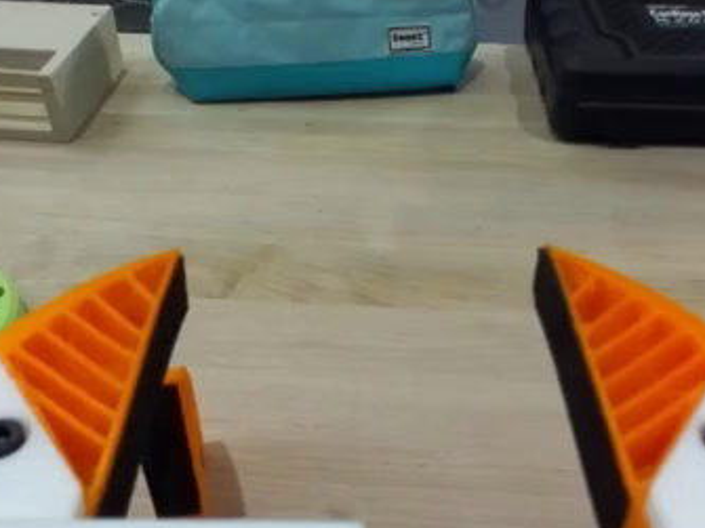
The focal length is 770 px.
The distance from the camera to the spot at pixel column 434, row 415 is 35.2 centimeters.
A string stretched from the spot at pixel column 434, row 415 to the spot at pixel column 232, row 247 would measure 15.7 centimeters.
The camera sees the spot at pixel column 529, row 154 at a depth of 51.0 centimeters.
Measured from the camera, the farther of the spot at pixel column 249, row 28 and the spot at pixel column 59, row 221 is the spot at pixel column 249, row 28.
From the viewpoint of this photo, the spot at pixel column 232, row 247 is 43.8 centimeters away.
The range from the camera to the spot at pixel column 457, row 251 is 43.6 centimeters.
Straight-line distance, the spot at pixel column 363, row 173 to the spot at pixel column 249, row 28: 14.1 centimeters.
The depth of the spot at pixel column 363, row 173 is 49.3 centimeters.
